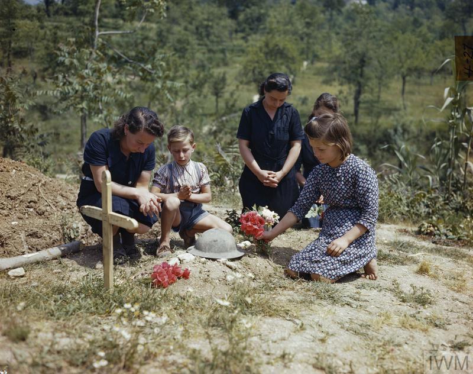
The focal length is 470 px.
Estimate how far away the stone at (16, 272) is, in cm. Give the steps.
Opposite edges: (7, 274), (25, 271)
Actual size ≈ 14.1 cm
Apparent size = √((25 - 7)² + (274 - 271)²) = 18 px
Depth = focal length · actual size / apparent size = 470 · 14.1 / 18 = 368.2 cm
